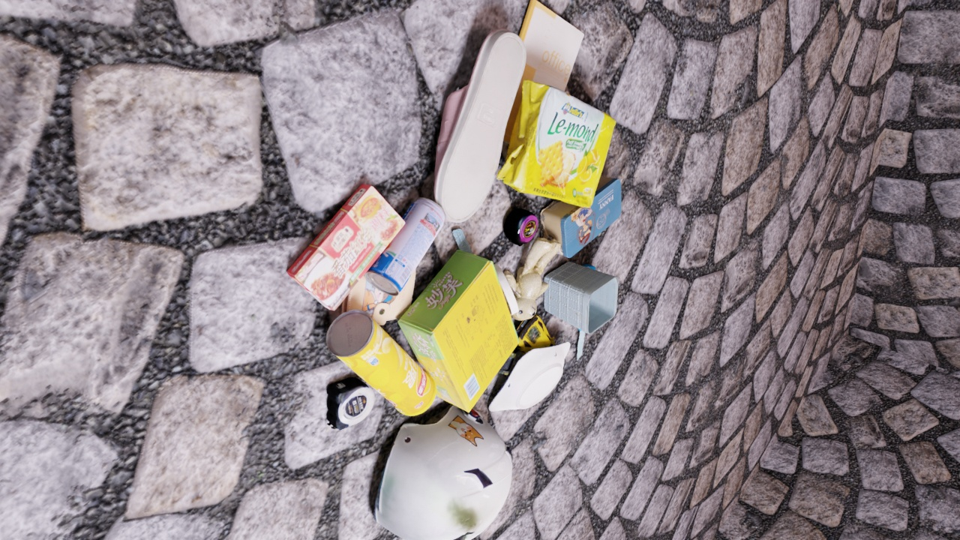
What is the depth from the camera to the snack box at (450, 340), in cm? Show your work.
Edge pixels: (495, 269), (418, 362)
Physical span across the view ≈ 18.8 cm
Span in the image = √((495 − 418)² + (362 − 269)²) = 121 px
Focal length ≈ 690 px
Depth = focal length × physical span ÷ span in the image = 690 × 18.8 ÷ 121 = 107.2 cm
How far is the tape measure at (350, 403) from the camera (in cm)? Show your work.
Edge pixels: (349, 376), (349, 426)
Physical span across the view ≈ 7.1 cm
Span in the image = 426 − 376 = 50 px
Depth = focal length × physical span ÷ span in the image = 690 × 7.1 ÷ 50 = 98.0 cm
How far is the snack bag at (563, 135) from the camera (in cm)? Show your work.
Edge pixels: (559, 89), (531, 194)
Physical span across the view ≈ 17.0 cm
Span in the image = √((559 − 531)² + (194 − 89)²) = 109 px
Depth = focal length × physical span ÷ span in the image = 690 × 17.0 ÷ 109 = 107.6 cm
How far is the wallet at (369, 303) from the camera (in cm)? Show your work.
Edge pixels: (341, 304), (412, 297)
Physical span across the view ≈ 10.0 cm
Span in the image = √((412 − 341)² + (304 − 297)²) = 71 px
Depth = focal length × physical span ÷ span in the image = 690 × 10.0 ÷ 71 = 97.2 cm
